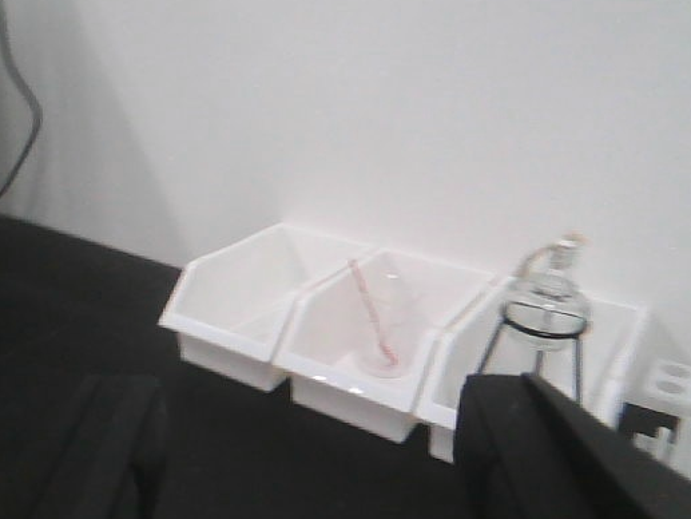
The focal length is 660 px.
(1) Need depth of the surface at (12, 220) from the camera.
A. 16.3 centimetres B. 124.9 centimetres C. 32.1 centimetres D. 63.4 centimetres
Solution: B
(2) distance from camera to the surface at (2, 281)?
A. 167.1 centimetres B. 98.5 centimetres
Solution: B
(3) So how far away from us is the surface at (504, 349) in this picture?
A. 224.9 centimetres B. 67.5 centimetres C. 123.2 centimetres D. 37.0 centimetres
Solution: B
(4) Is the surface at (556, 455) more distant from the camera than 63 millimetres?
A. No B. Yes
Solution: B
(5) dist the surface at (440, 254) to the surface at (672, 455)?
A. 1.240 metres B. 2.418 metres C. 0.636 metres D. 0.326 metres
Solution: D
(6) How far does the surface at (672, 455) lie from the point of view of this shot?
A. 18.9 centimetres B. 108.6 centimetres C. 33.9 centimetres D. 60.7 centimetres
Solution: D
